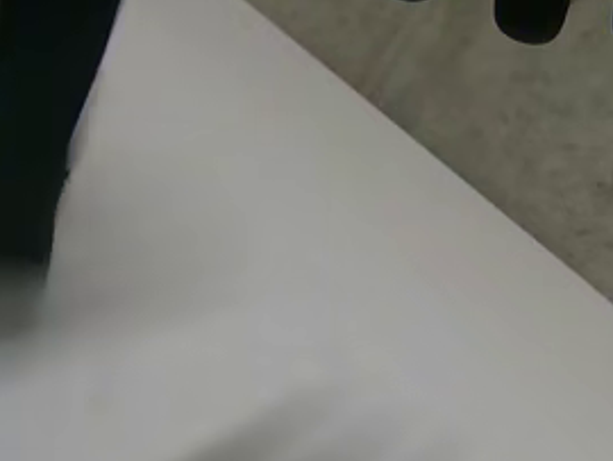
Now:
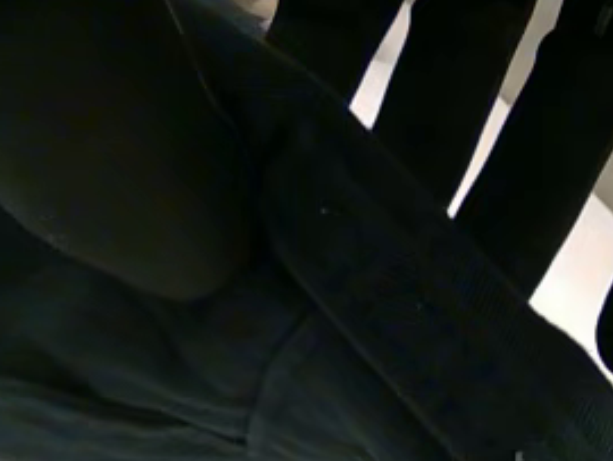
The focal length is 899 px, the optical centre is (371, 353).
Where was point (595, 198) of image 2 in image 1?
[319, 62]
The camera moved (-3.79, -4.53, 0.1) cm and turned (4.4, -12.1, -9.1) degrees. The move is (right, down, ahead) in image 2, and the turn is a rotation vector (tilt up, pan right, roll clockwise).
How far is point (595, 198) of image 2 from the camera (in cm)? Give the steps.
Match in image 1: (319, 62)
Lens distortion: small
With the camera's turn undone = (319, 62) rotated by (-4.4, 12.1, 9.1) degrees = (550, 143)
Shift in y = 143 − 198 = -55 px
Pixels from centre = 143 − 353 = -210 px
Depth = (focal length × move down − pixels from centre × move ahead) ÷ shift = (899 × (-4.53) − (-210) × 0.1) ÷ (-55) = (-4072.47 − (-21)) ÷ (-55) = -4051.47 ÷ (-55) = 73.7 cm
